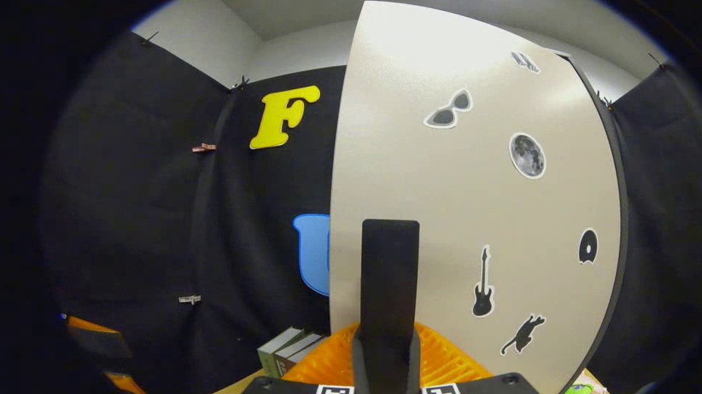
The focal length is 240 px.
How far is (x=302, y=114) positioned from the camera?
2.803ft

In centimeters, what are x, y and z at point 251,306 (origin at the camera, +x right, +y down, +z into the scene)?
(-36.6, 42.1, 69.4)

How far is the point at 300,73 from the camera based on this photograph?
3.075 feet

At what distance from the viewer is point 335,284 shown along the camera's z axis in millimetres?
148

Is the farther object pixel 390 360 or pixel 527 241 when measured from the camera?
pixel 527 241

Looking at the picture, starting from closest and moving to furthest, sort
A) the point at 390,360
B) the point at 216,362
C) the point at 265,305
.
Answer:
the point at 390,360, the point at 216,362, the point at 265,305

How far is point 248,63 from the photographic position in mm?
1169

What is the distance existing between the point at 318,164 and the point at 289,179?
0.12m

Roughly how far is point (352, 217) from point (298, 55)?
135.9 centimetres

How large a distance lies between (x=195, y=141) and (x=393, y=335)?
109.7cm

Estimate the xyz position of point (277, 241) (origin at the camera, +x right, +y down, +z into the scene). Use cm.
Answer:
(-24.9, 16.5, 75.5)

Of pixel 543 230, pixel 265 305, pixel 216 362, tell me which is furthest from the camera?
pixel 265 305

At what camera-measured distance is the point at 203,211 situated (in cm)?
81.7

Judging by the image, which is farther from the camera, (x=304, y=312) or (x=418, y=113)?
(x=304, y=312)

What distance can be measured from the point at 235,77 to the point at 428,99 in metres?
1.37

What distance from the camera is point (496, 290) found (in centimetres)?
13.1

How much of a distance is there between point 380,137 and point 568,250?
185 mm

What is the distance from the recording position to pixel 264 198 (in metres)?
0.80

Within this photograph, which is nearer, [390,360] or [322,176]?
[390,360]

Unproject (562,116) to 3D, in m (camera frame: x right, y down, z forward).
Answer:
(0.193, -0.096, 0.143)

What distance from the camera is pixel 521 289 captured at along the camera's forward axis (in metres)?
0.13

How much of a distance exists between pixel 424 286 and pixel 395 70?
0.664ft

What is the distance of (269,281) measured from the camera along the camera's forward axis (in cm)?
71.8
